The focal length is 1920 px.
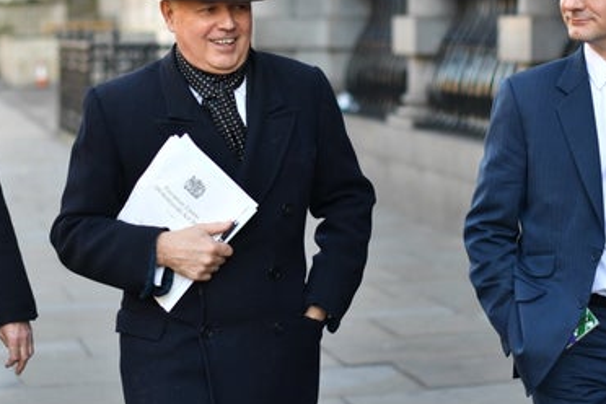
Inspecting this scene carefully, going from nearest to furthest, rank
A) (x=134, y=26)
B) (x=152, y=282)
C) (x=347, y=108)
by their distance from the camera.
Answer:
(x=152, y=282), (x=347, y=108), (x=134, y=26)

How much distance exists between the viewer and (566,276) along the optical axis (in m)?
4.28

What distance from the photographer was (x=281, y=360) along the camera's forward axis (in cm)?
441

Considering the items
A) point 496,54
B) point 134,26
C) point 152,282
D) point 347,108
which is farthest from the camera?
point 134,26

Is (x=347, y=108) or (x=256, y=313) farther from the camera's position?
(x=347, y=108)

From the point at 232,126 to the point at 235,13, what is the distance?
29 centimetres

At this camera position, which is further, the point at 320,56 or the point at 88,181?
the point at 320,56

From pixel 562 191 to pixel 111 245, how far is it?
103cm

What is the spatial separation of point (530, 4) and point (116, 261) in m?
8.95

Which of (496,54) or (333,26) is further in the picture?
(333,26)

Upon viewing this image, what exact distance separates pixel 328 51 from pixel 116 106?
14.2 metres

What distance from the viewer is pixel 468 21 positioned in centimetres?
1525

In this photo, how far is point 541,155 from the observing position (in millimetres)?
4355

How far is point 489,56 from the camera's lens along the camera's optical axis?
14.6m

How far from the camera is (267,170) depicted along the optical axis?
446cm

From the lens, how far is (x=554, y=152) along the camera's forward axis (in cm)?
434

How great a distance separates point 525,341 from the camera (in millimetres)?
4289

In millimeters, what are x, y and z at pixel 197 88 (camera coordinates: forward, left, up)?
(4454, 244, 263)

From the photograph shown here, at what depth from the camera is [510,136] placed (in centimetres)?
442

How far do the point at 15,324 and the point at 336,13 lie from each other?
1390cm

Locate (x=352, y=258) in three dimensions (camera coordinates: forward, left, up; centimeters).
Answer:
(455, -12, -13)

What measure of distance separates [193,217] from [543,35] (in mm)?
8784

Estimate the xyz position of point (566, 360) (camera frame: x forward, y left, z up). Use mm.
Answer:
(4327, -591, -357)
